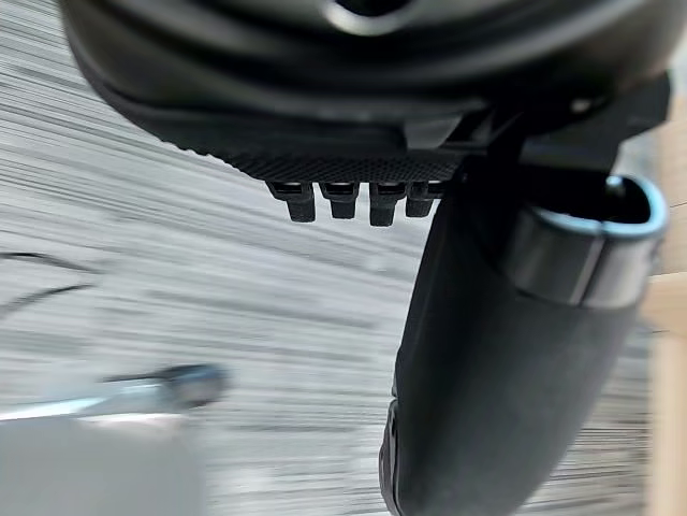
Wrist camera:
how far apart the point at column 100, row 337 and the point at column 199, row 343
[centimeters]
roughly 14.1 cm

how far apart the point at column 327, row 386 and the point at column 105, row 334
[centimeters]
roughly 39.1 cm

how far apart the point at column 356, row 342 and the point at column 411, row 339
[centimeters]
roughly 63.7 cm

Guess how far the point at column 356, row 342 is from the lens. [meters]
It's roughly 0.687 m from the lens.

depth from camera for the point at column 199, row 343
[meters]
The camera is 0.561 m from the point at column 199, row 343.

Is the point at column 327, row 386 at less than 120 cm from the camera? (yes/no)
Yes

